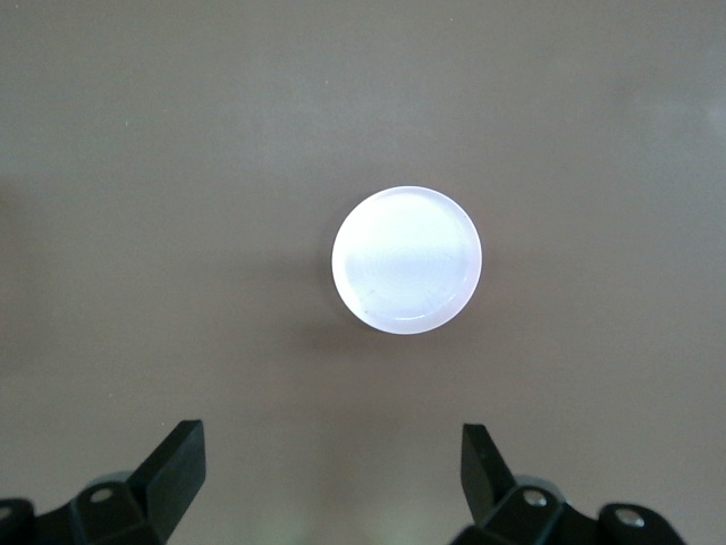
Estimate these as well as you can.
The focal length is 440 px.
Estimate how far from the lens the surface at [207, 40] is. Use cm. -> 50.2cm
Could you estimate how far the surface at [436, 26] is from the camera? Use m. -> 0.507m
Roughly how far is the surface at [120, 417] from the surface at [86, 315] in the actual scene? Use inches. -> 5.8in
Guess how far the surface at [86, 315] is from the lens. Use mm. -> 560mm
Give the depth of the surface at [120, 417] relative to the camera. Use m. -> 0.589m
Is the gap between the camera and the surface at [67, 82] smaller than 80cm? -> Yes
